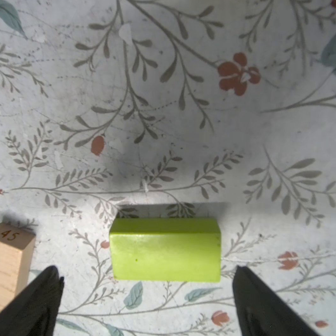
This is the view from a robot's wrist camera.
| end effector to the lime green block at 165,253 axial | 0.020 meters |
